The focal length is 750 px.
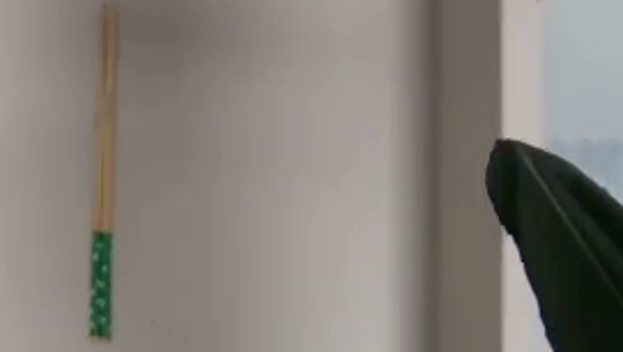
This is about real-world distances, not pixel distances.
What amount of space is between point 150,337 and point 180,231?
0.075 metres

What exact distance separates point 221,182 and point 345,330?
129 millimetres

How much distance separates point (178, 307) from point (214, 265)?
0.038 metres

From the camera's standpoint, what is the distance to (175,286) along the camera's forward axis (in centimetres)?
51.2

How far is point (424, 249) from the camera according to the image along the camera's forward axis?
1.732 ft

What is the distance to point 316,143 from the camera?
0.522 metres

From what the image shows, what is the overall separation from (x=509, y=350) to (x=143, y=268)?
0.796 feet

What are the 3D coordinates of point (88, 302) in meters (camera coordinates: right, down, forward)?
(-0.154, 0.088, 0.503)

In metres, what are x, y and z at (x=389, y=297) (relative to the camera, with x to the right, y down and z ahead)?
(0.049, 0.081, 0.522)

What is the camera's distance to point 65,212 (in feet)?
1.675

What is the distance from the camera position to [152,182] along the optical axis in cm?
52.0

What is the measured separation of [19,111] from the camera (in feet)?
1.652

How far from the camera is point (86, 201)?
1.687ft

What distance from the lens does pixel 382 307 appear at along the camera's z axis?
0.520 m

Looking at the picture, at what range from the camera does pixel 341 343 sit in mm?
512

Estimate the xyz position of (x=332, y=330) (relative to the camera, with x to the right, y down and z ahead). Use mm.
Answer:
(11, 103, 514)
